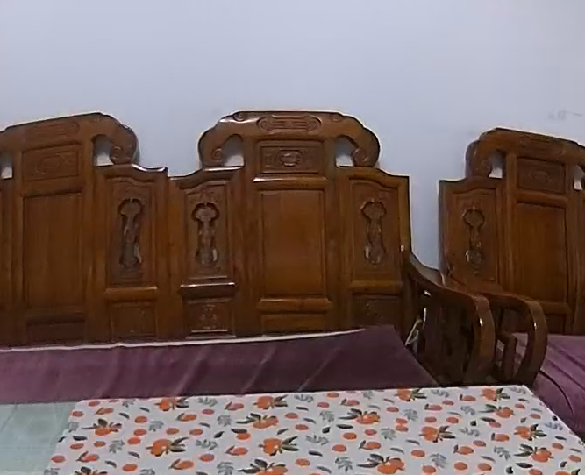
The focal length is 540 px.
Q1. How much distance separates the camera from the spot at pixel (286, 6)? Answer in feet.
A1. 5.1ft.

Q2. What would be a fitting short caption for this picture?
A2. Carved wooden seats behind a fruit-print cloth

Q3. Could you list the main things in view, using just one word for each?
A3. Seats, cushions, tablecloth, wall

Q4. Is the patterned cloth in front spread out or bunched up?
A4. The patterned cloth is spread out flat.

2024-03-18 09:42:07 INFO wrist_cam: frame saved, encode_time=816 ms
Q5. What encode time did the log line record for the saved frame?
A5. 816 ms

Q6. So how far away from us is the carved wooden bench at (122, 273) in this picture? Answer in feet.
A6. 5.0ft.

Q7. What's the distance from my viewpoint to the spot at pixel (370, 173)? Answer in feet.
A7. 5.3ft.

